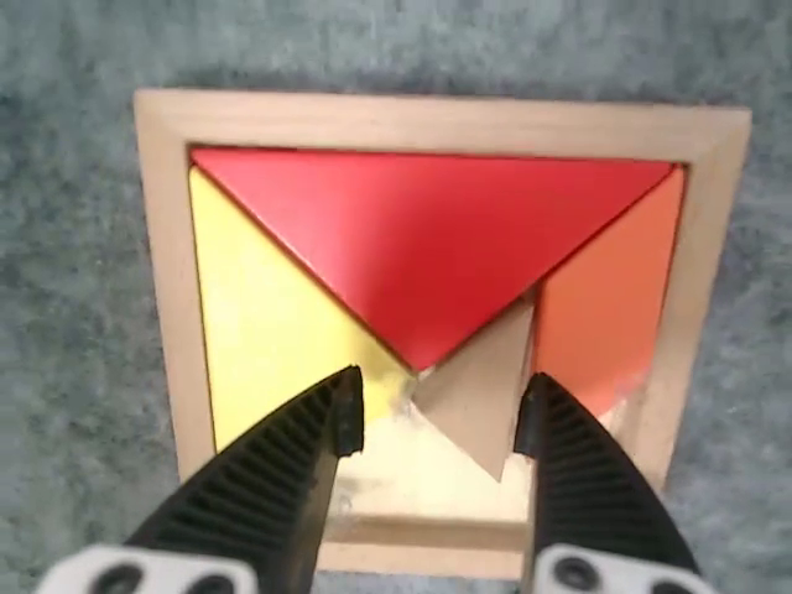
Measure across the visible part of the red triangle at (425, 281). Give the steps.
Actual size ≈ 4.7 cm
Edge pixels: (423, 368), (430, 155)
Size in the image = √((430 − 423)² + (368 − 155)²) = 213 px
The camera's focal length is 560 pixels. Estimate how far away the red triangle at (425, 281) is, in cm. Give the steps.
Depth = focal length × actual size / size in the image = 560 × 4.7 / 213 = 12.4 cm
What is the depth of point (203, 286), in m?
0.124
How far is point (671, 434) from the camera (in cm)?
13.3
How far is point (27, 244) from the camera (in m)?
0.132
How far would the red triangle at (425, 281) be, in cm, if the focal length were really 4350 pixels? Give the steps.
Depth = focal length × actual size / size in the image = 4350 × 4.7 / 213 = 96.0 cm
